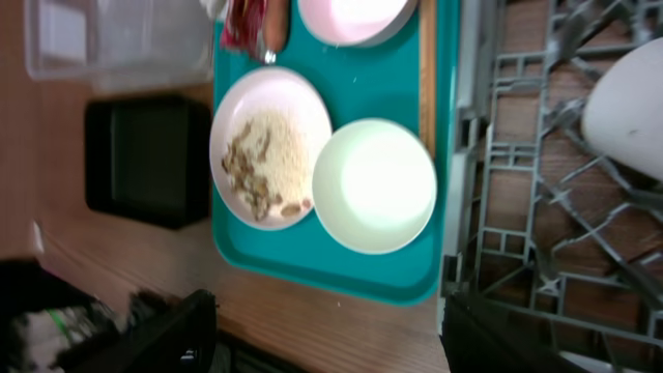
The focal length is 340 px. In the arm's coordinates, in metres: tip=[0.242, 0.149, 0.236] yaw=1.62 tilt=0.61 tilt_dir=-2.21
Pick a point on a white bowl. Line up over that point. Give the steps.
White bowl: pixel (374, 187)
Where the gripper would land: (456, 211)
Gap right in the picture ≈ -0.077 m
Gap up in the picture ≈ 0.020 m
Picture right, in the arm's axes = (cos(yaw), sin(yaw)) = (cos(1.62), sin(1.62)) = (-0.049, 0.999)
Picture up, in the arm's axes = (-sin(yaw), cos(yaw)) = (-0.999, -0.049)
Move = gap right × picture right + gap up × picture up = -0.077 × (-0.049, 0.999) + 0.020 × (-0.999, -0.049) = (-0.016, -0.078) m
Goal = tip + move = (0.242, 0.149) + (-0.016, -0.078) = (0.226, 0.071) m
Length of the move = √((-0.016)² + (-0.078)²) = 0.080 m
Lined up to begin with (within 0.02 m)? 0.080 ≥ 0.02, so no
